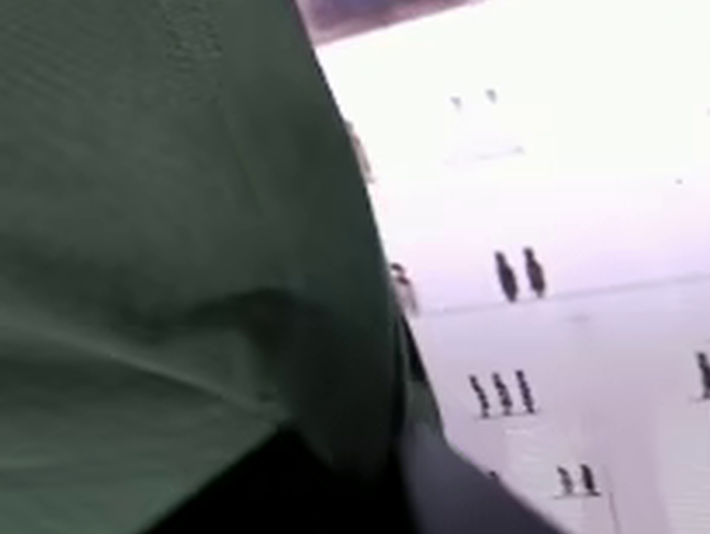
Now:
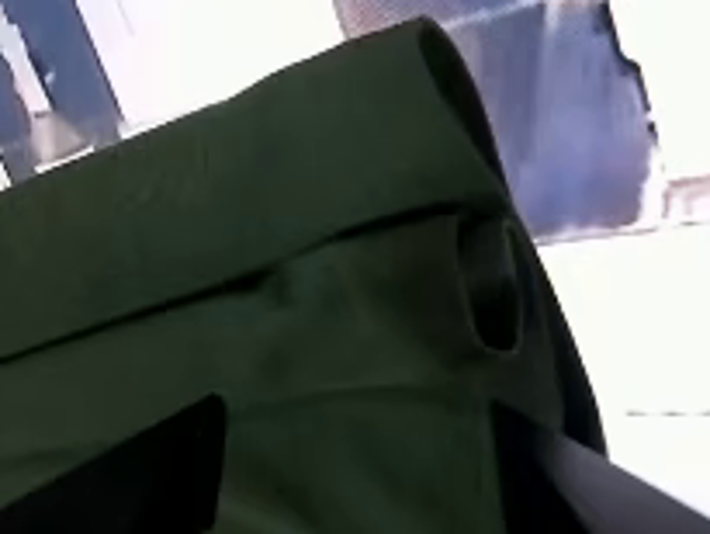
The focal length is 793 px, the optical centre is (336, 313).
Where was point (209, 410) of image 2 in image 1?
on the gripper
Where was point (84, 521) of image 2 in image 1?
on the gripper
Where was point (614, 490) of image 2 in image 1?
on the gripper
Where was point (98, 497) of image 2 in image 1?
on the gripper
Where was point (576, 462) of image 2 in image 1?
on the gripper
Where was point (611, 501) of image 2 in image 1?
on the gripper
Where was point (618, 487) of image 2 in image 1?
on the gripper
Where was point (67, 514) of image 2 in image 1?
on the gripper
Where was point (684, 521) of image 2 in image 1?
on the gripper
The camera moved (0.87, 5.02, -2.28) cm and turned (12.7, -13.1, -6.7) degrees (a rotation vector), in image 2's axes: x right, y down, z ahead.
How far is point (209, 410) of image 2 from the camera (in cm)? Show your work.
Match in image 1: it moves with the camera, so can't triangulate
Estimated depth ≈ 15.5 cm
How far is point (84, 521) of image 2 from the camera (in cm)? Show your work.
Match in image 1: it moves with the camera, so can't triangulate
Estimated depth ≈ 10.7 cm
